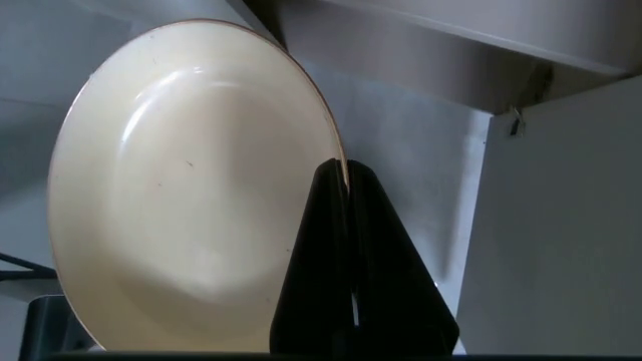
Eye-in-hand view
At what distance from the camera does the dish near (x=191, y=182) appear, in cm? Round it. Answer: 19 cm
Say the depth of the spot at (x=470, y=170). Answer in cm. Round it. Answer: 71 cm
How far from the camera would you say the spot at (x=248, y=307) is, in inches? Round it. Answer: 7 in
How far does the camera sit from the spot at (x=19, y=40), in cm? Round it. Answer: 60 cm
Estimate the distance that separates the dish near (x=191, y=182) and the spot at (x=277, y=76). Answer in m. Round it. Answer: 0.08 m
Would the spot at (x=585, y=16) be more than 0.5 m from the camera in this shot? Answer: No
